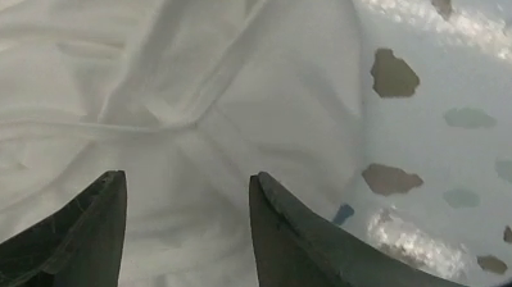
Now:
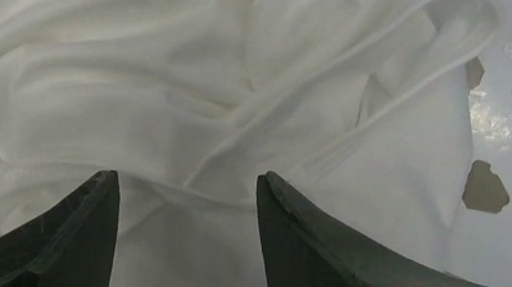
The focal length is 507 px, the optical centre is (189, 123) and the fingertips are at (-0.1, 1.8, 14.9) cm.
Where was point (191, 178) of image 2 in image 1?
[102, 114]
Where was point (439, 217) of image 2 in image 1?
[346, 108]
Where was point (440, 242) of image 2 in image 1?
[356, 134]
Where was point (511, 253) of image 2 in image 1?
[433, 132]
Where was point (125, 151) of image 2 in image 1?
[43, 104]
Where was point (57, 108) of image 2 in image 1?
out of view
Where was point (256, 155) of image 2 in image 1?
[153, 83]
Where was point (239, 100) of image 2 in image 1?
[126, 37]
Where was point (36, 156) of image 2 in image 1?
out of view
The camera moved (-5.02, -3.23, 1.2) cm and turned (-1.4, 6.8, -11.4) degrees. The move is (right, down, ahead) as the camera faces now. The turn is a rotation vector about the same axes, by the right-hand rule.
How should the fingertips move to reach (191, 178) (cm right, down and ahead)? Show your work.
Same point in image 1: (102, 114)
Lens distortion: small
With the camera's turn undone = (102, 114) rotated by (1.4, -6.8, 11.4) degrees = (44, 78)
Parallax in x = 44 - 191 = -147 px
Pixels from centre = 44 - 189 = -145 px
Depth = (focal length × move right - pixels from centre × move ahead) / parallax = (507 × (-5.02) - (-145) × 1.2) / (-147) = (-2545.14 - (-174)) / (-147) = -2371.14 / (-147) = 16.1 cm
Right of the camera = (x - centre x) × depth / focal length = (191 - 189) × 16.1 / 507 = 0.1 cm
Down from the camera = (y - centre y) × depth / focal length = (178 - 123) × 16.1 / 507 = 1.7 cm
From the fingertips = (right, down, depth) - fingertips = (0.1, 1.7, 16.1) - (-0.1, 1.8, 14.9) = (0.2, -0.1, 1.2) cm
Between the fingers? maybe
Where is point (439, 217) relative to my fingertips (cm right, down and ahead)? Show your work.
Same point in image 1: (346, 108)
Lens distortion: small
With the camera's turn undone = (346, 108) rotated by (1.4, -6.8, 11.4) degrees = (284, 121)
Parallax in x = 284 - 439 = -155 px
Pixels from centre = 284 - 189 = 95 px
Depth = (focal length × move right - pixels from centre × move ahead) / parallax = (507 × (-5.02) - 95 × 1.2) / (-155) = (-2545.14 - 114) / (-155) = -2659.14 / (-155) = 17.2 cm
Right of the camera = (x - centre x) × depth / focal length = (439 - 189) × 17.2 / 507 = 8.5 cm
Down from the camera = (y - centre y) × depth / focal length = (217 - 123) × 17.2 / 507 = 3.2 cm
From the fingertips = (right, down, depth) - fingertips = (8.5, 3.2, 17.2) - (-0.1, 1.8, 14.9) = (8.6, 1.4, 2.3) cm
Between the fingers? no
